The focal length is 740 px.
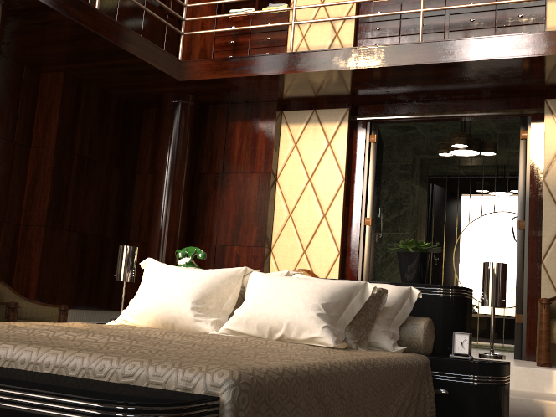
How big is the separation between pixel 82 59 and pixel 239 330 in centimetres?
337

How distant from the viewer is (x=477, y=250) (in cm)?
726

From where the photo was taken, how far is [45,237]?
5.63 meters

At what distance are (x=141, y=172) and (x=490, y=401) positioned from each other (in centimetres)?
440

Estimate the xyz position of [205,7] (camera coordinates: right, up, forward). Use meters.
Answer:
(-0.67, 1.85, 6.78)

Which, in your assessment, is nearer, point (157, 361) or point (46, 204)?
point (157, 361)

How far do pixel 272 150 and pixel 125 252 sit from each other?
2.55 metres

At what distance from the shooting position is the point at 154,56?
5.49m

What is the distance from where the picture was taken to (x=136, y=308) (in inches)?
117

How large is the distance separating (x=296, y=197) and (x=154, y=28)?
2008 mm

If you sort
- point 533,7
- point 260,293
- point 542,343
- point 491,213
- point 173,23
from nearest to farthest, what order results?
point 260,293, point 542,343, point 533,7, point 173,23, point 491,213

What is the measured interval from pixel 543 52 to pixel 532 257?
1.51m

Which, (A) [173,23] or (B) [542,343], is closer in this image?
(B) [542,343]

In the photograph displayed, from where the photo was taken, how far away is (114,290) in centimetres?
640

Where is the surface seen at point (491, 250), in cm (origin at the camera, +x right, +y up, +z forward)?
(207, -41, 721)

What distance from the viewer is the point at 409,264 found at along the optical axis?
336 cm

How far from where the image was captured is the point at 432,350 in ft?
10.5

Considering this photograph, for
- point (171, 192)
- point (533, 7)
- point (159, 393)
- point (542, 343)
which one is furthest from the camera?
point (171, 192)

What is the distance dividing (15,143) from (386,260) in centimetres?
362

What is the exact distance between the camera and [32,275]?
220 inches

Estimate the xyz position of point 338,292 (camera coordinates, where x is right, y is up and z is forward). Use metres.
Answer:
(0.22, -0.31, 2.74)

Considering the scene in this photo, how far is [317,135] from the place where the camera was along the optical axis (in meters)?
6.05

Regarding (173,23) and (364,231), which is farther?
(173,23)
